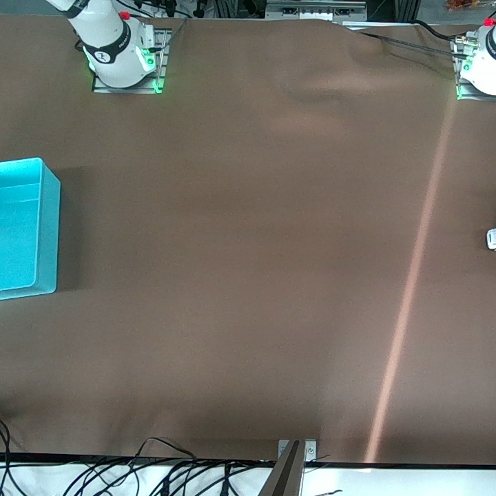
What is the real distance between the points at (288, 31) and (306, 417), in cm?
105.0
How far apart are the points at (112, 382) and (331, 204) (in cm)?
65.8
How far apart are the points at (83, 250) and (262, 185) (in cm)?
46.8
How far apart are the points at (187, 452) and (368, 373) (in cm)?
42.7
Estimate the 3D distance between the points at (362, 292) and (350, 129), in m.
0.448
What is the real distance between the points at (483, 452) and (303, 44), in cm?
113.7
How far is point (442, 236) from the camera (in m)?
1.116
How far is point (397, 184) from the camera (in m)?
1.158
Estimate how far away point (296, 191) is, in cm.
115.5
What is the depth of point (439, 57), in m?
1.284
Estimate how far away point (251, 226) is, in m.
1.124
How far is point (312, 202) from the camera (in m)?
1.141
